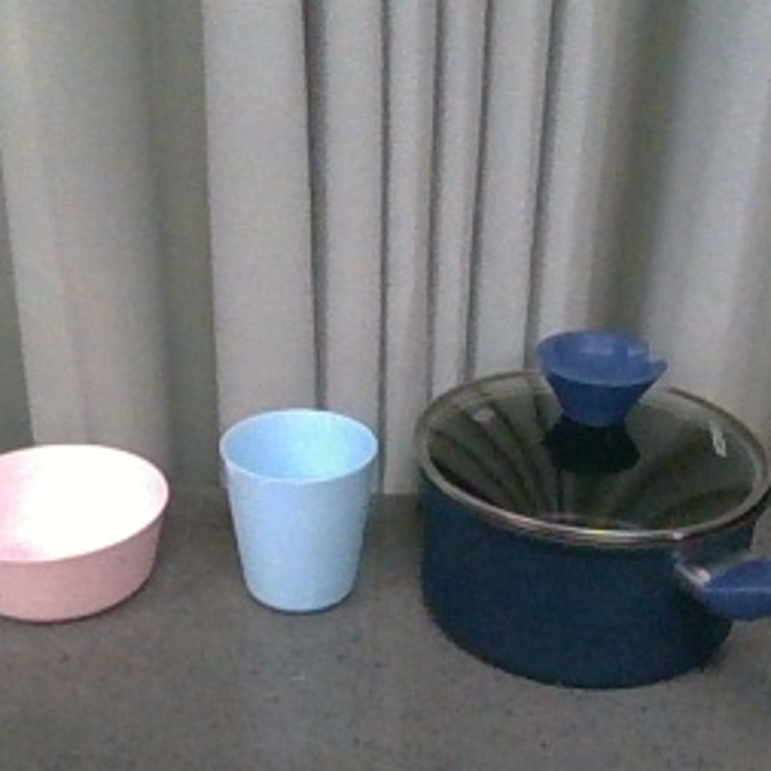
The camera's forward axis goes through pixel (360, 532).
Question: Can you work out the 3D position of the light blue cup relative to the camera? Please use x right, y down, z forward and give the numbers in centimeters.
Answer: (-3.0, -2.0, 55.3)

